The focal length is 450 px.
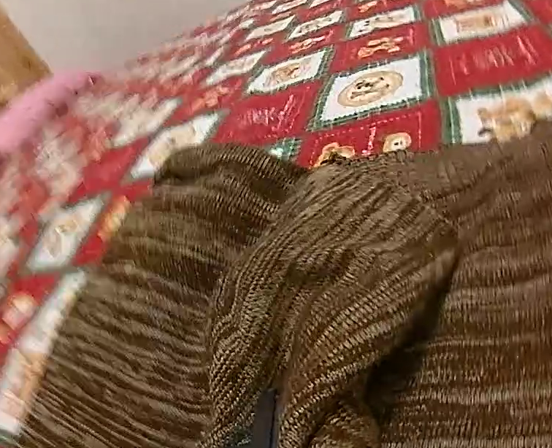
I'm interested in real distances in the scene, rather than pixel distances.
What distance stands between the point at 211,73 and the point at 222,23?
0.540 meters

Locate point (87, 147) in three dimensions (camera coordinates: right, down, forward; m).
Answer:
(-0.293, -0.128, 0.654)

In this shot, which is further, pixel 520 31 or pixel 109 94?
pixel 109 94

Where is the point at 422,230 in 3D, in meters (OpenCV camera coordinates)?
(0.047, 0.001, 0.139)

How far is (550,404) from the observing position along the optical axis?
8.9 cm

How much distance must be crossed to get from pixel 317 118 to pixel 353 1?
1.231 feet

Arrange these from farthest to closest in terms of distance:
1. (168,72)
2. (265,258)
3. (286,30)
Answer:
(168,72) → (286,30) → (265,258)

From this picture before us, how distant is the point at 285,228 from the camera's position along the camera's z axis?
14.8 centimetres

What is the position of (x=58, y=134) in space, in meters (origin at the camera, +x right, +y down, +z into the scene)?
(-0.505, -0.225, 0.953)

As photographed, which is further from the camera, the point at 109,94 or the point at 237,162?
the point at 109,94

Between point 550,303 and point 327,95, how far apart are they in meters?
0.264

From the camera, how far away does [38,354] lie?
0.258 m

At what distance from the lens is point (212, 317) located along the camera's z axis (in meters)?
0.147

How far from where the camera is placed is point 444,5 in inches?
16.14

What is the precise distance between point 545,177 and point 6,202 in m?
0.829

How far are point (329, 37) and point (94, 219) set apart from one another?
1.033 ft

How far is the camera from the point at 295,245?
0.139m

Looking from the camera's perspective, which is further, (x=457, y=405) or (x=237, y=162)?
(x=237, y=162)

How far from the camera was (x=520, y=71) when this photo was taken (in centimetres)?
24.4

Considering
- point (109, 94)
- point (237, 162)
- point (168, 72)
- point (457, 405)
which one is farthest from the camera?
point (109, 94)

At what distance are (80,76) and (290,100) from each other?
1.389 metres

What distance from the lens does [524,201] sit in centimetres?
13.6

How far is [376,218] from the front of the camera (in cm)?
14.2
